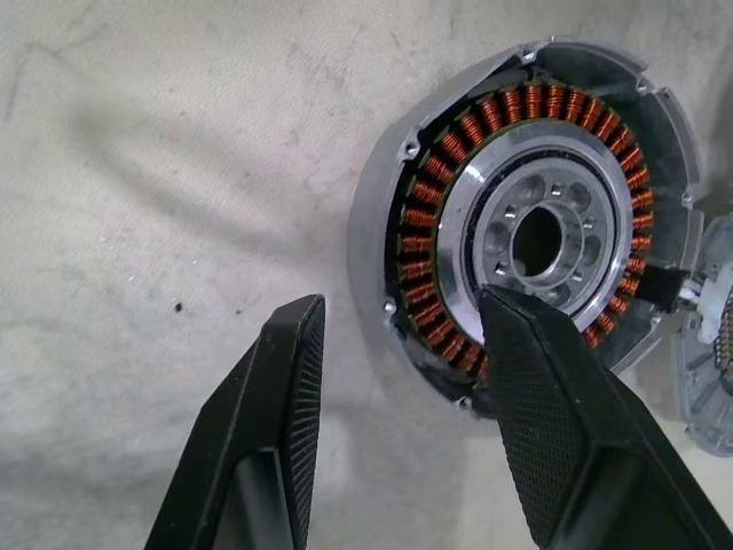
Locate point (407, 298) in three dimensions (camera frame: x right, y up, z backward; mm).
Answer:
(11, -6, -111)

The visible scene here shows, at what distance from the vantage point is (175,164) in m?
0.096

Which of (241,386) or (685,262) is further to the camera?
(685,262)

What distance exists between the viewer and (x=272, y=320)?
0.090m

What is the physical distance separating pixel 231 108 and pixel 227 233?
0.089ft

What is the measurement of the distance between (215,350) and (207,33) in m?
0.069

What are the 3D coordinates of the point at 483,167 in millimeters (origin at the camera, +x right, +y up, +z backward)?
(30, 26, -111)

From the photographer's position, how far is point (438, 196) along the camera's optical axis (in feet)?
0.356

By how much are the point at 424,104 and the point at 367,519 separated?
0.368ft

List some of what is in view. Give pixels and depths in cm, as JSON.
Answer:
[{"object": "motor housing", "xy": [538, 235], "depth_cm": 12.8}]

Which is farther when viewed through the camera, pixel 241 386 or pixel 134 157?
pixel 134 157

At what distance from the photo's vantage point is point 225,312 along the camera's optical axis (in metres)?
0.104

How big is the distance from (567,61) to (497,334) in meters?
0.072

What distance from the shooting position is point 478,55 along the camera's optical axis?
0.110 m

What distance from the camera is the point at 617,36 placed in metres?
0.122

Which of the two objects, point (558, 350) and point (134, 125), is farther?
point (134, 125)

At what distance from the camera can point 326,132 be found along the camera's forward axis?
10.4cm

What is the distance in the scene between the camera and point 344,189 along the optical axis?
107mm
